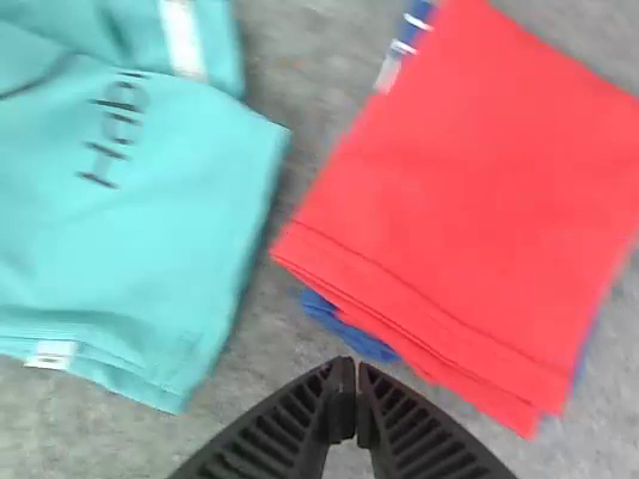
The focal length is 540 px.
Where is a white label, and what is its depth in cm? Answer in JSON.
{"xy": [186, 41], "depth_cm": 24.7}
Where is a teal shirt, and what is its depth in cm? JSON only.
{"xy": [139, 172], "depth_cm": 24.7}
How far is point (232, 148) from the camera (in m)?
0.249
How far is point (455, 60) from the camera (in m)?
0.245
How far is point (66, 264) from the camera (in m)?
0.246
